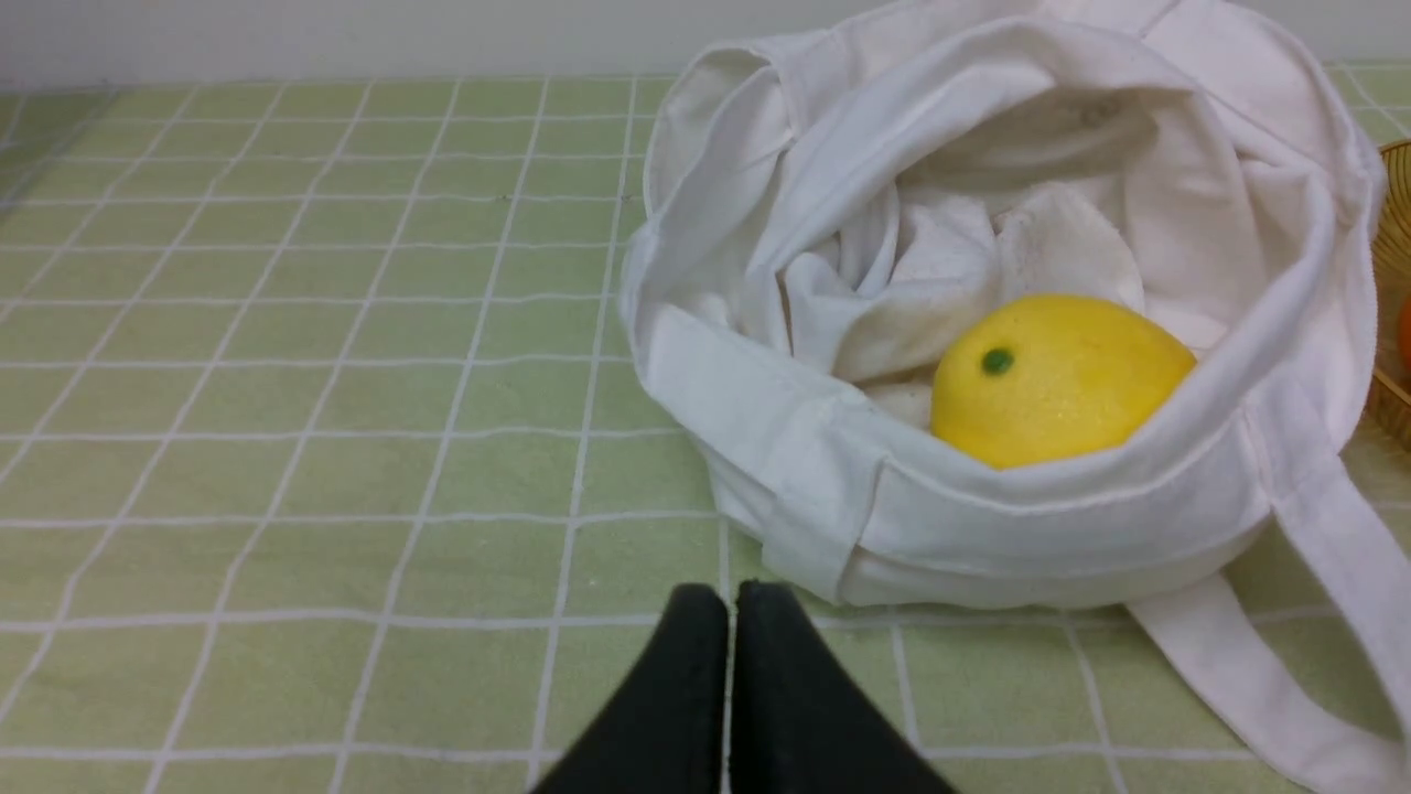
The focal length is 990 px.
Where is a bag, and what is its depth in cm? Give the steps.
Pixel: (992, 529)
Endpoints: (649, 396), (1366, 396)
Size in the image = 1366 - 649 = 717 px
True size ~ 16.8 cm
Distance = focal length * true size / size in the image = 990 * 16.8 / 717 = 23.2 cm
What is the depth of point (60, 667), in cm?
27.3
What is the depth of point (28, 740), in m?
0.26
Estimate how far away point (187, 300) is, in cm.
40.1
